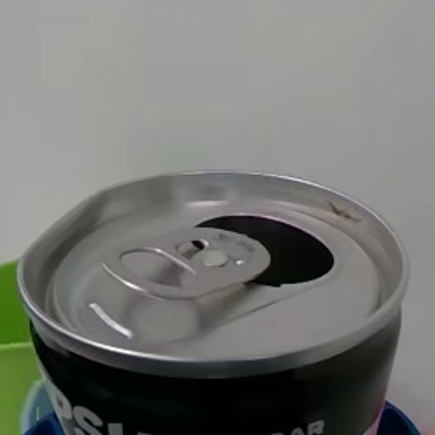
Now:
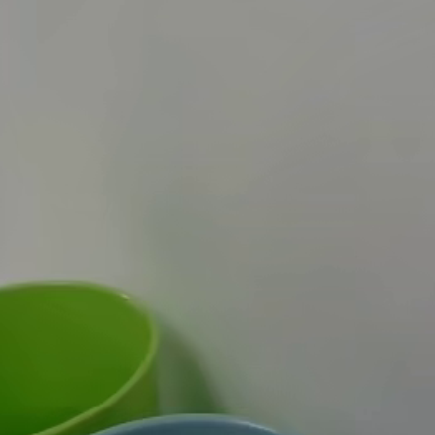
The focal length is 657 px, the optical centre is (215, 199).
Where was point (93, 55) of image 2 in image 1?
[97, 72]
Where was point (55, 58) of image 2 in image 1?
[64, 79]
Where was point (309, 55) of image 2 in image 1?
[254, 56]
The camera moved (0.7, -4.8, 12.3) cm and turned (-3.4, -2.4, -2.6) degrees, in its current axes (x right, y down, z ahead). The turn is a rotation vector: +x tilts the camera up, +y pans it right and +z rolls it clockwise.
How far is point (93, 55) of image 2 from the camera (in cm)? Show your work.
Match in image 1: (97, 72)
Lens distortion: small
With the camera's turn undone = (97, 72) rotated by (3.4, 2.4, 2.6) degrees = (131, 27)
Shift in x = 131 − 93 = 38 px
Pixels from centre = 131 − 215 = -84 px
Depth = (focal length × move right − pixels from centre × move ahead) ÷ shift = (657 × 0.7 − (-84) × 12.3) ÷ 38 = (459.9 − (-1033.2)) ÷ 38 = 1493.1 ÷ 38 = 39.3 cm
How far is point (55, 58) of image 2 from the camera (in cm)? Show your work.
Match in image 1: (64, 79)
Lens distortion: small
With the camera's turn undone = (64, 79) rotated by (3.4, 2.4, 2.6) degrees = (97, 33)
Shift in x = 97 − 55 = 42 px
Pixels from centre = 97 − 215 = -118 px
Depth = (focal length × move right − pixels from centre × move ahead) ÷ shift = (657 × 0.7 − (-118) × 12.3) ÷ 42 = (459.9 − (-1451.4)) ÷ 42 = 1911.3 ÷ 42 = 45.5 cm
